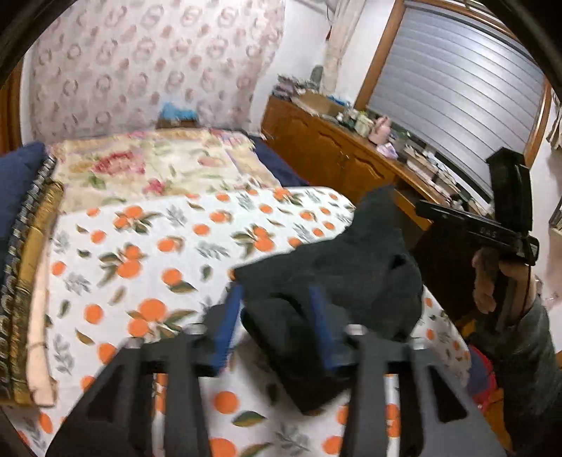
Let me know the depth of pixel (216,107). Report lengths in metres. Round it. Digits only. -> 1.69
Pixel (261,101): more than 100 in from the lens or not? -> no
